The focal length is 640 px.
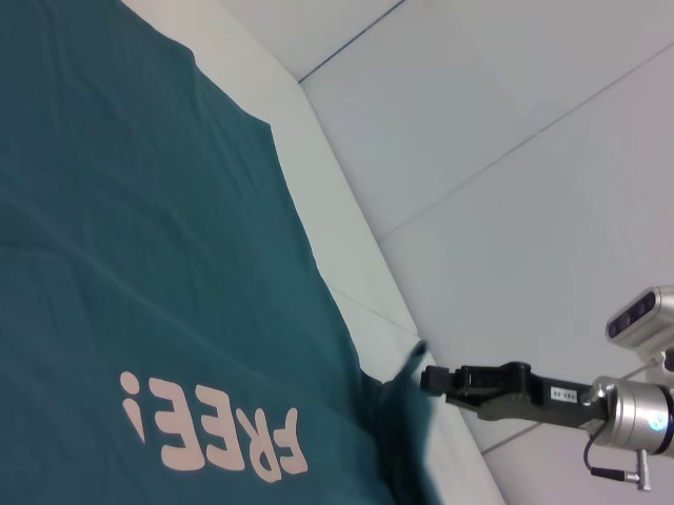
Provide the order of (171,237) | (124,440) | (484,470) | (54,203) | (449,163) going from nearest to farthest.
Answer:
1. (124,440)
2. (54,203)
3. (171,237)
4. (484,470)
5. (449,163)

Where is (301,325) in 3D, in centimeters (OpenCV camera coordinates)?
(-2.6, 6.3, 58.8)

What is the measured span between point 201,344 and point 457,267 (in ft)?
1.979

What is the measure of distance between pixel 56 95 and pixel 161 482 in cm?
27.6

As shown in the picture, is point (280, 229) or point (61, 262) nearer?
point (61, 262)

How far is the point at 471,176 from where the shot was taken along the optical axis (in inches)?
38.46

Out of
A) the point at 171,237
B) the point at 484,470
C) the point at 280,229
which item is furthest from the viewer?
the point at 484,470

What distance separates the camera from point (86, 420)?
303mm

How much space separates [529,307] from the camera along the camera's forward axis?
889mm

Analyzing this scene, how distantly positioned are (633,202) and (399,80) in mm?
430

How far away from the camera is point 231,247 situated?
0.550 m

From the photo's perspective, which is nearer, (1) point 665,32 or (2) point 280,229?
(2) point 280,229

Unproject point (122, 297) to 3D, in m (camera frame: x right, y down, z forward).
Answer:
(-0.122, 0.024, 0.379)

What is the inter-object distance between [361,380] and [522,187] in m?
0.451

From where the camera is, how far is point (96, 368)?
12.88 inches

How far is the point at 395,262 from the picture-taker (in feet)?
3.331

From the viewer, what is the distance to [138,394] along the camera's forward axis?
1.128 ft

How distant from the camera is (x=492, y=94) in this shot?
38.62 inches

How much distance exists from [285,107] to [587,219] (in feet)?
1.547

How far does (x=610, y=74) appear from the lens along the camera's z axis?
35.03 inches

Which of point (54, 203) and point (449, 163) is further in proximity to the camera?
point (449, 163)

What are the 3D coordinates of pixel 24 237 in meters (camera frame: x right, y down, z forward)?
(-0.158, -0.010, 0.336)

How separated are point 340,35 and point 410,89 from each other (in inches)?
7.01
